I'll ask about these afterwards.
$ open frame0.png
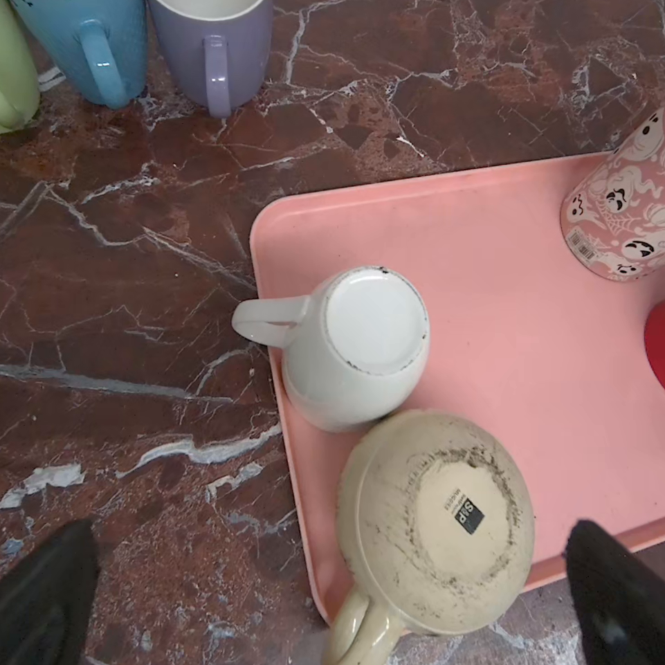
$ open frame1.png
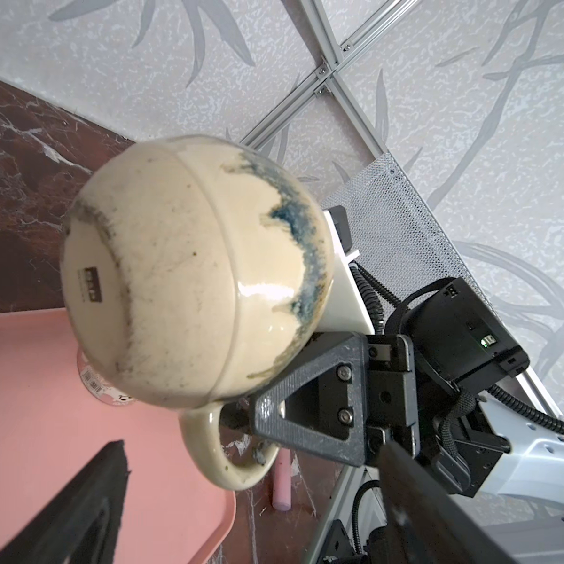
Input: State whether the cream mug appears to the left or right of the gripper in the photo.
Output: left
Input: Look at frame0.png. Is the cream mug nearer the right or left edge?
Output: right
